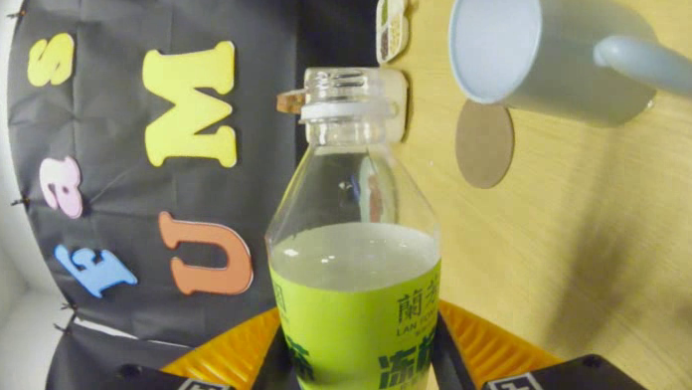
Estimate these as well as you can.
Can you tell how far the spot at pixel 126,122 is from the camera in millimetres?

~749 mm.

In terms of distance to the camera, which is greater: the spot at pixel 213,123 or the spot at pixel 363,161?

The spot at pixel 213,123.

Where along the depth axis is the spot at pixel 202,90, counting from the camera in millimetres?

~725 mm.

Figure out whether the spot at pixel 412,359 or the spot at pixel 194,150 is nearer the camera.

The spot at pixel 412,359.

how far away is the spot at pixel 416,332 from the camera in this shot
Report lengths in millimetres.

~100 mm.

